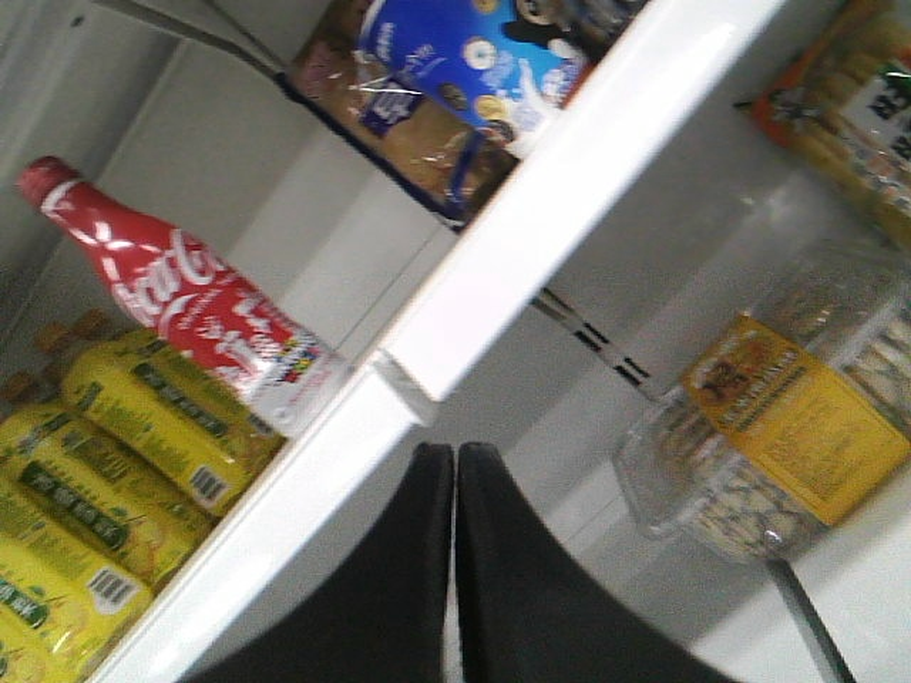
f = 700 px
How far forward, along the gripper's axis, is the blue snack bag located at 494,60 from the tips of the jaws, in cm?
28.6
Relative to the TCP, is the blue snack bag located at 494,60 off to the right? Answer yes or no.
yes
